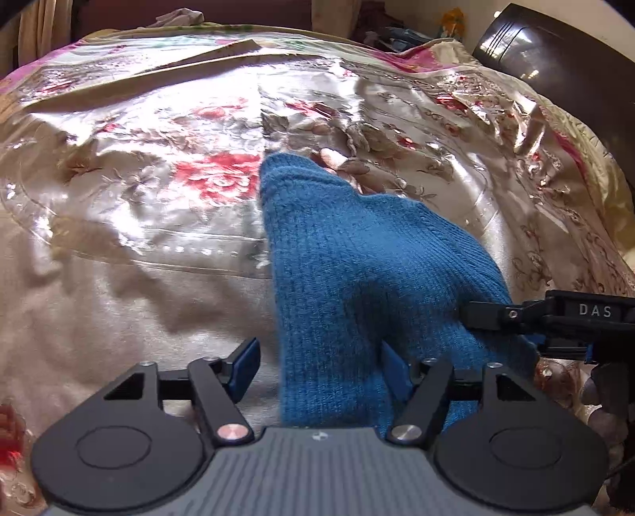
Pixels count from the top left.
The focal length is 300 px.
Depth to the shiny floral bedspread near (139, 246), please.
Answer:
0.189 m
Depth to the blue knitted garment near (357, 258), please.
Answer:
0.164 m
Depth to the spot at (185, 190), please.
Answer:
0.231 m
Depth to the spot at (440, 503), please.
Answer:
0.037 m
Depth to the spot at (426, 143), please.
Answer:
0.400 m
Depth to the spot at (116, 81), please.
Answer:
0.312 m
